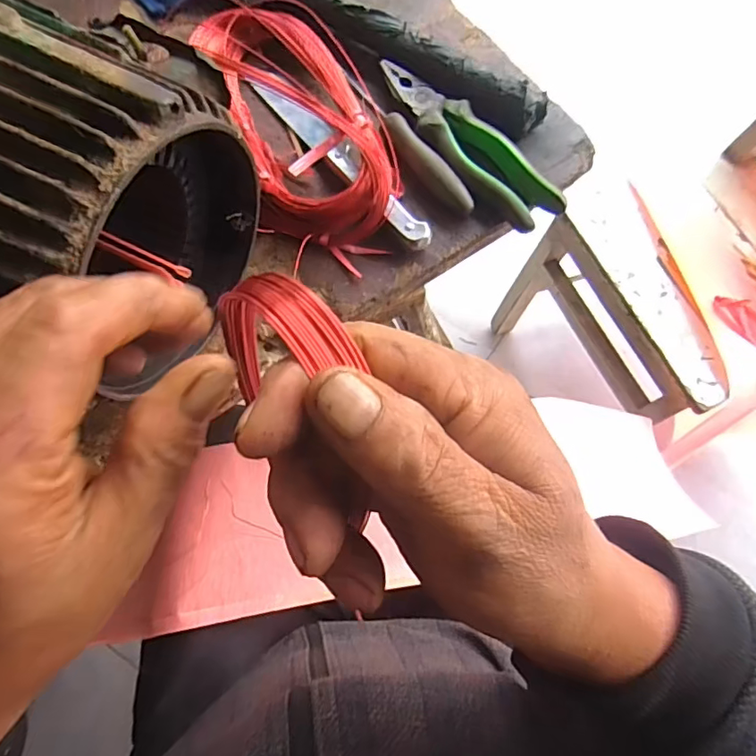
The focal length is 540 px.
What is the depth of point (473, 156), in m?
0.43
